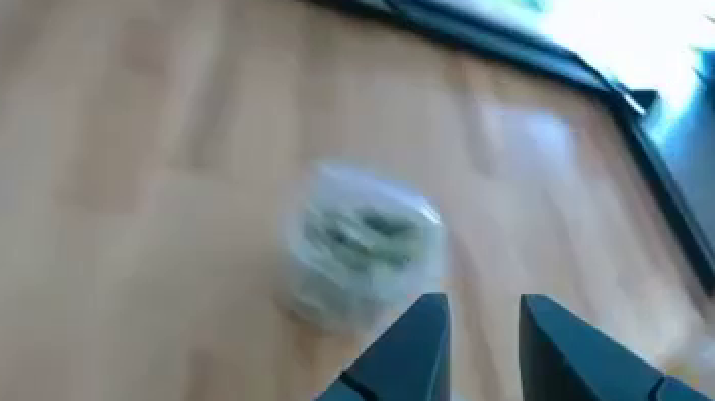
Query: Estimate the camera's range to the surface at (268, 33).
(A) 121 mm
(B) 266 mm
(C) 55 mm
(D) 584 mm
Result: D
Query: Measure how far the surface at (31, 288) and the surface at (15, 88) are from each other.
(A) 270 mm
(B) 90 mm
(C) 155 mm
Result: C
Query: What's the z-distance of the surface at (523, 114) from the camera?
(A) 645 mm
(B) 973 mm
Result: A
Query: Ranking the surface at (620, 199) and the surface at (15, 88) by distance from the camera, which comes out farther?
(A) the surface at (620, 199)
(B) the surface at (15, 88)
Result: A
Query: How distant is the surface at (669, 71) from the surface at (620, 199)?
(A) 3326 mm
(B) 6301 mm
(C) 1756 mm
(D) 11935 mm
Result: A
Query: The surface at (669, 71) is how far from the camera?
(A) 4886 mm
(B) 3488 mm
(C) 6844 mm
(D) 9587 mm
Result: B
Query: Give me the direct distance from the surface at (626, 280) to the surface at (268, 33).
(A) 194 mm
(B) 364 mm
Result: B
